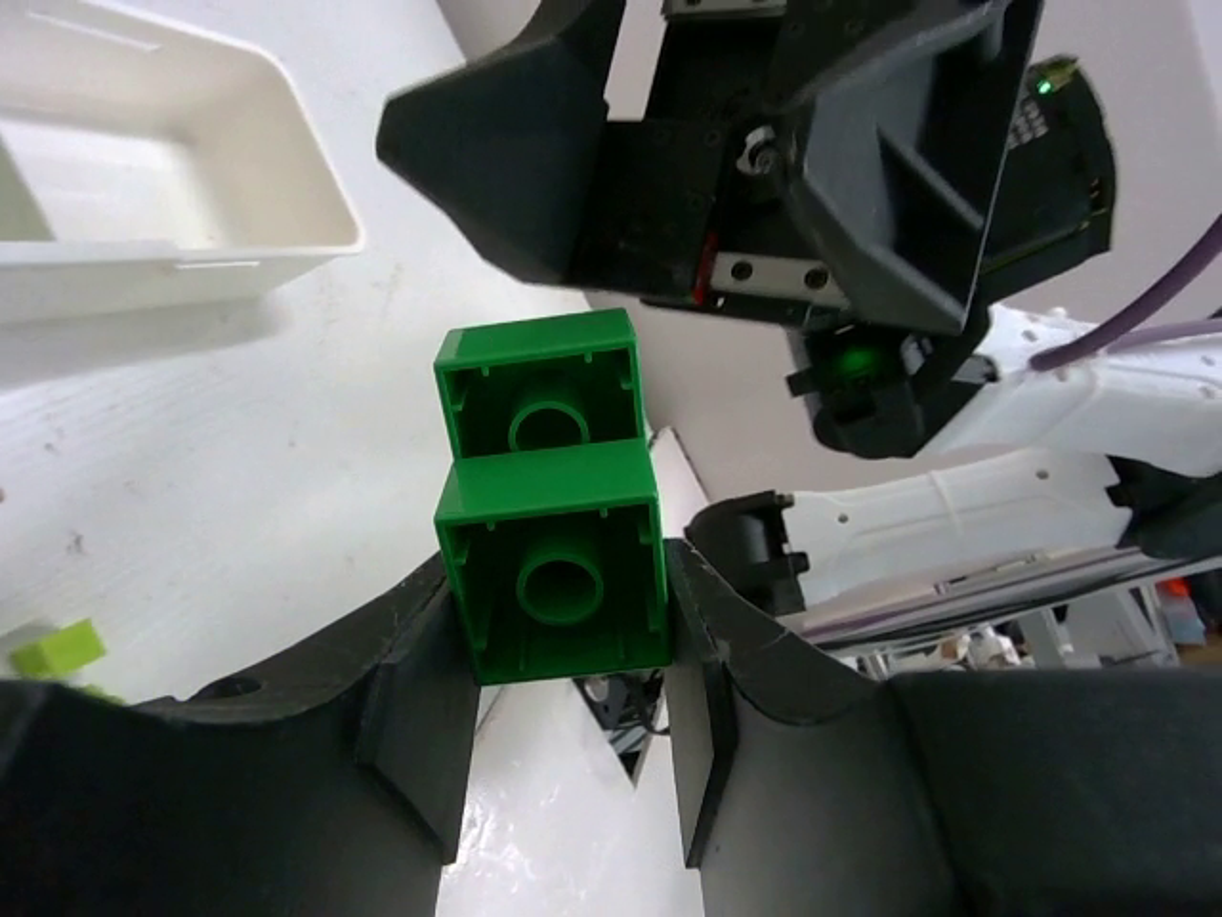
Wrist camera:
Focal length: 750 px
Could you tell me whether the dark green lego at pixel (520, 390) would fit into a gap 5 centimeters wide? Return a boolean. true
In this image, which is closer: the dark green lego at pixel (520, 390) or the white tray? the dark green lego
Actual length of the dark green lego at pixel (520, 390), please. Report lengths in centimeters. 6.0 centimeters
